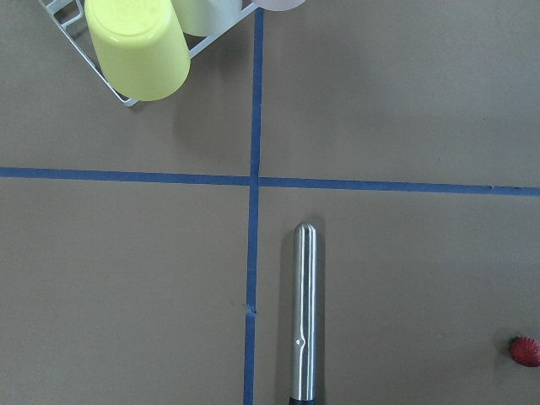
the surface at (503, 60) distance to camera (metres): 0.45
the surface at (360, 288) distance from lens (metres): 0.42
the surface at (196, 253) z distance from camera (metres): 0.41
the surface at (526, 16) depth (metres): 0.46
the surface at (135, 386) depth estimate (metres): 0.39
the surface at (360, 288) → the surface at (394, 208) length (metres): 0.09
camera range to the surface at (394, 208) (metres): 0.43
